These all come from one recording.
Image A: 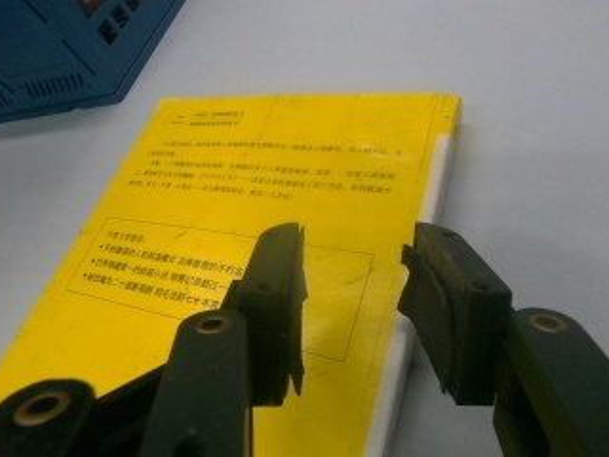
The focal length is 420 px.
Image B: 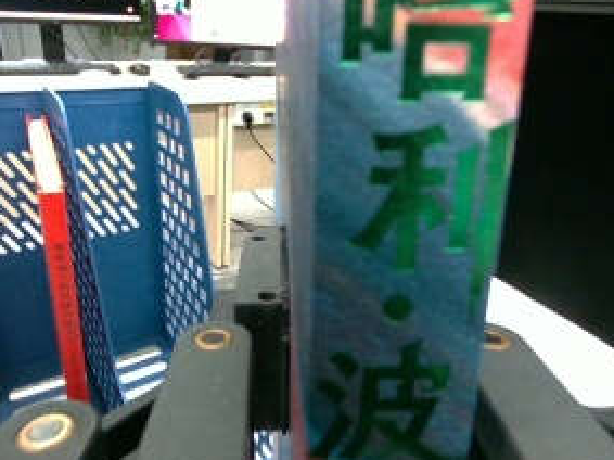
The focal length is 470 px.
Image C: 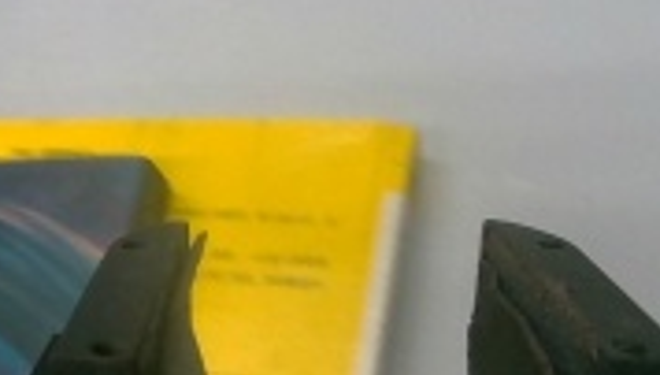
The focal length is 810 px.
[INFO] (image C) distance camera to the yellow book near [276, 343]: 18.1cm.
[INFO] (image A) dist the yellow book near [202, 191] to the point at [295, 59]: 10.5cm.
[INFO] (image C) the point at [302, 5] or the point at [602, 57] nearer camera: The point at [602, 57].
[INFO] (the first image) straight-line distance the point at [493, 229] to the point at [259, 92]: 14.4cm.
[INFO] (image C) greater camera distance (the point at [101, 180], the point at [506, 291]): The point at [101, 180].
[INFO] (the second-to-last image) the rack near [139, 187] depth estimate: 42.8cm.
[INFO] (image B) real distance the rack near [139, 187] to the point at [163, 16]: 159.4cm.
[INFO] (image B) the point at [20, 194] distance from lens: 37.1cm.
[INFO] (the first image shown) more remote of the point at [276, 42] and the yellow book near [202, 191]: The point at [276, 42].
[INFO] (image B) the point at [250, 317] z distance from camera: 8.4cm.
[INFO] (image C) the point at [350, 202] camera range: 19.6cm.
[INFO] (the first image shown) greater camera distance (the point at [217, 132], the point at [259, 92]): The point at [259, 92].
